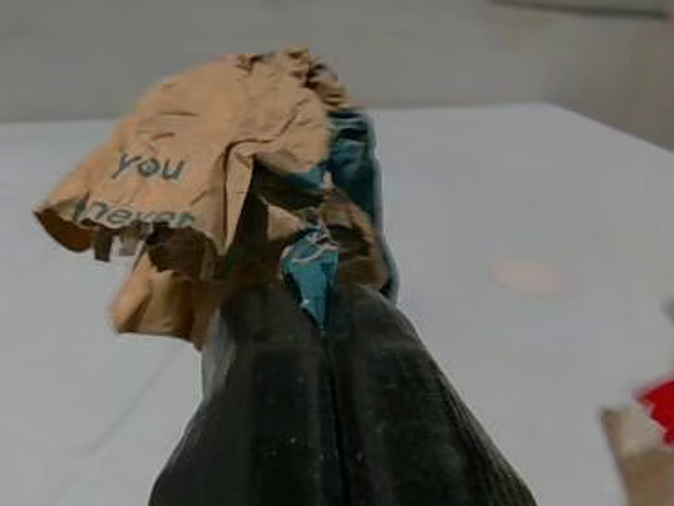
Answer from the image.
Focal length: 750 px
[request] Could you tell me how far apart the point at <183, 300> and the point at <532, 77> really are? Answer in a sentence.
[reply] My estimate is 87.4 cm.
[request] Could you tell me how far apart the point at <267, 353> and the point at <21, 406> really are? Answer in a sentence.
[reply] My estimate is 26.6 cm.
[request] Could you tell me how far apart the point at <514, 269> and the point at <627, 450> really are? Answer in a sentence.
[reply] My estimate is 18.3 cm.
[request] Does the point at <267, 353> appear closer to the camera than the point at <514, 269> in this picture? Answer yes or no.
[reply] yes
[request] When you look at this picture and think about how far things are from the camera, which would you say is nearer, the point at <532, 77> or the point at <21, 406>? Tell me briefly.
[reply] The point at <21, 406>, it seems.
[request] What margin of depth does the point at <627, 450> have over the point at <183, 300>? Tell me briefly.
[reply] Looks like 19.1 cm.
